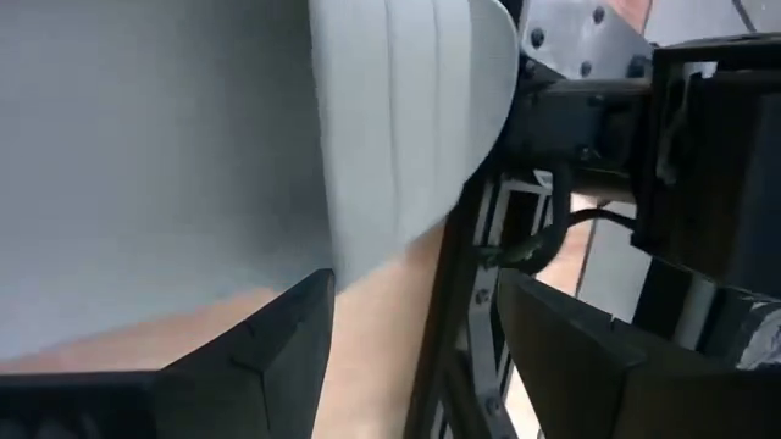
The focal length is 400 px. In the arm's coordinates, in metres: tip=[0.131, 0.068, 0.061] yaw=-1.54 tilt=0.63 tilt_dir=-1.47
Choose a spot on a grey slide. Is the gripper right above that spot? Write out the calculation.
Grey slide: at (244, 146)
Where the gripper would land: (319, 223)
Error right in the picture ≈ -0.025 m
Error up in the picture ≈ 0.033 m
Picture right, in the arm's axes = (cos(yaw), sin(yaw)) = (cos(-1.54), sin(-1.54)) = (0.031, -1.000)
Picture up, in the arm's axes = (-sin(yaw), cos(yaw)) = (1.000, 0.031)
Move = error right × picture right + error up × picture up = -0.025 × (0.031, -1.000) + 0.033 × (1.000, 0.031) = (0.032, 0.026) m
Goal = tip + move = (0.131, 0.068) + (0.032, 0.026) = (0.163, 0.094) m
Distance to move = √(0.032² + 0.026²) = 0.041 m
Lined up (within 0.02 m)? 0.041 ≥ 0.02, so no
